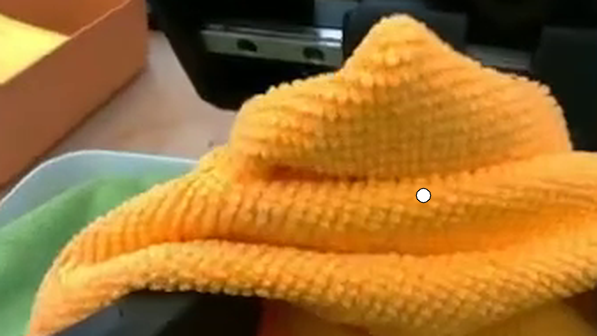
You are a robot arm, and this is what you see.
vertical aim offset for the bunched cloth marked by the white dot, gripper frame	2.3 cm up
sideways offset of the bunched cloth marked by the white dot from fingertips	0.3 cm to the left
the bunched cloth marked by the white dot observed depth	8.1 cm
